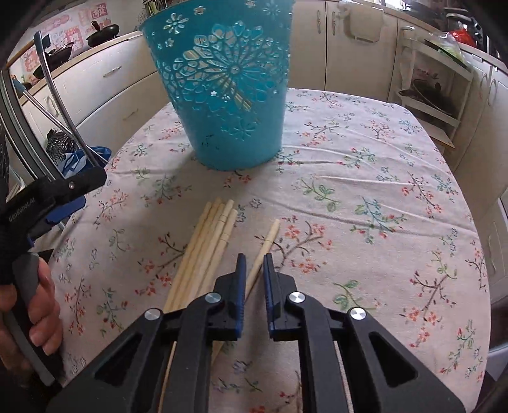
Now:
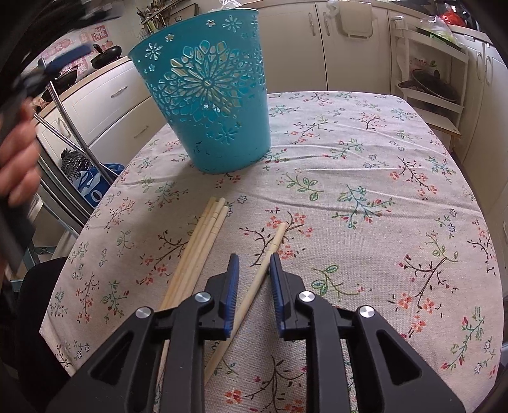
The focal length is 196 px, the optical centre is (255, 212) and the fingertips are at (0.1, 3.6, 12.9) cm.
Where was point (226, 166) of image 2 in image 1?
[236, 164]
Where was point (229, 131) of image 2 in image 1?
[246, 126]
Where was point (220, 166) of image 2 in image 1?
[230, 163]
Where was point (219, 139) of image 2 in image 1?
[234, 134]
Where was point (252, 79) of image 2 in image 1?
[280, 73]
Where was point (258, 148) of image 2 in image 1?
[272, 147]
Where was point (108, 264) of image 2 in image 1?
[100, 268]
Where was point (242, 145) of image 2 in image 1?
[257, 142]
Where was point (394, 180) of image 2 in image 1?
[405, 196]
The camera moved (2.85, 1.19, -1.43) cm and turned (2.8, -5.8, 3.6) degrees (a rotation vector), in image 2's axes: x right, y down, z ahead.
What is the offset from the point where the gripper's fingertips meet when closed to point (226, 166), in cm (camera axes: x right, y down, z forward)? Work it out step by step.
In image 1: (236, 164)
Lens distortion: small
Without the rotation = (236, 164) rotated by (-2.8, 5.8, -3.6) degrees = (253, 175)
Disparity in x = 253 - 226 = 27 px
Pixels from centre = 253 - 255 = -2 px
Depth = (focal length * move right - pixels from centre * move ahead) / disparity = (196 * 2.85 - (-2) * (-1.43)) / 27 = (558.6 - 2.86) / 27 = 555.74 / 27 = 20.6 cm
Right of the camera: about -3.1 cm
Down from the camera: about -5.0 cm
From the fingertips = (right, down, depth) - fingertips = (-3.1, -5.0, 20.6) - (0.1, 3.6, 12.9) = (-3.2, -8.6, 7.7) cm
Between the fingers? no
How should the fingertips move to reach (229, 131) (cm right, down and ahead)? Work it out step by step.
In image 1: (246, 126)
Lens distortion: small
Without the rotation = (246, 126) rotated by (-2.8, 5.8, -3.6) degrees = (261, 137)
Disparity in x = 261 - 229 = 32 px
Pixels from centre = 261 - 255 = 6 px
Depth = (focal length * move right - pixels from centre * move ahead) / disparity = (196 * 2.85 - 6 * (-1.43)) / 32 = (558.6 - (-8.58)) / 32 = 567.18 / 32 = 17.7 cm
Right of the camera: about -2.5 cm
Down from the camera: about -8.0 cm
From the fingertips = (right, down, depth) - fingertips = (-2.5, -8.0, 17.7) - (0.1, 3.6, 12.9) = (-2.6, -11.6, 4.8) cm
Between the fingers? no
